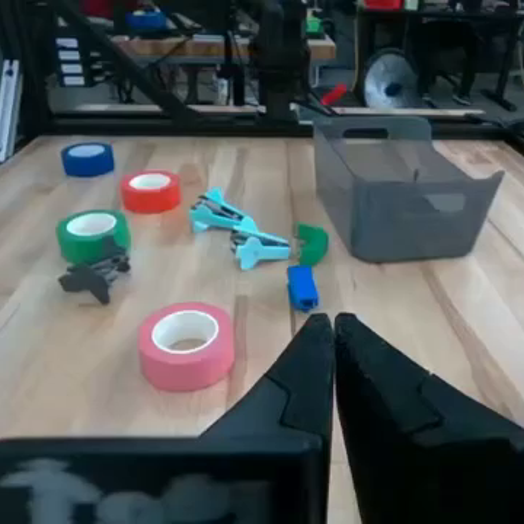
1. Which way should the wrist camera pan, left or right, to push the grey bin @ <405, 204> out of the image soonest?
left
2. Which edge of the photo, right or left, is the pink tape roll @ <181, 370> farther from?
right
